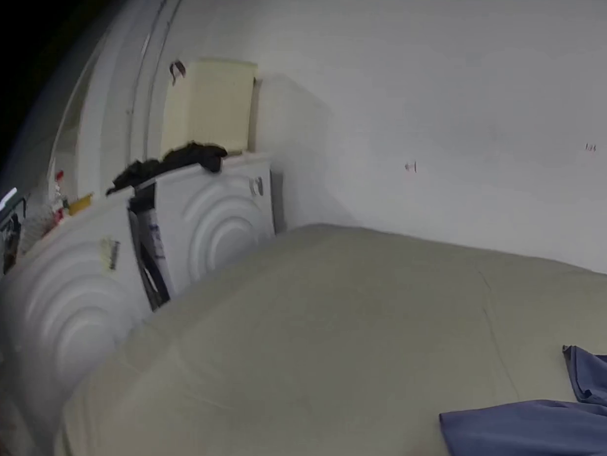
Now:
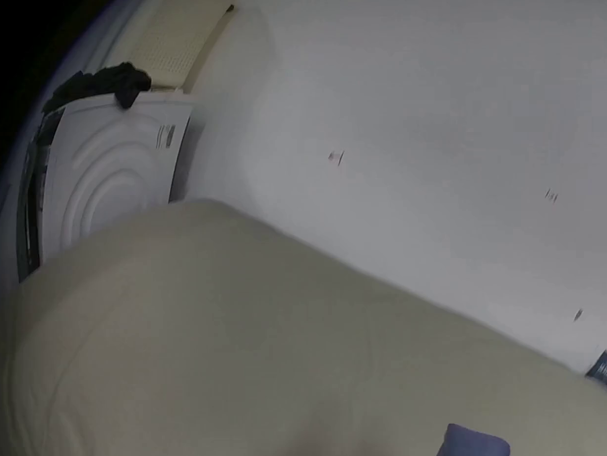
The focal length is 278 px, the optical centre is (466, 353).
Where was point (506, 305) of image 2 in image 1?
[582, 245]
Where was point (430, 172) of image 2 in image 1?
[484, 154]
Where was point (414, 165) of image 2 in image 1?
[470, 152]
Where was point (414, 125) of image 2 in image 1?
[457, 122]
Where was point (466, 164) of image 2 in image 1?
[510, 139]
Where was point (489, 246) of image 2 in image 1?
[552, 199]
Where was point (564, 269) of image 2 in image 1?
out of view
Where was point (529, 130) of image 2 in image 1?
[548, 96]
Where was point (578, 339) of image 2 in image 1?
out of view
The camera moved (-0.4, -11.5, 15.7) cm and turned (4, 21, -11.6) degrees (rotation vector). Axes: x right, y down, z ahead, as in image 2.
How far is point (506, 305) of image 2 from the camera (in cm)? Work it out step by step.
In image 1: (582, 245)
Lens distortion: too large to triangulate
Estimated depth ~ 94.5 cm
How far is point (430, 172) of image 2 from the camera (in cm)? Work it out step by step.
In image 1: (484, 154)
Lens distortion: too large to triangulate
Estimated depth ~ 67.9 cm
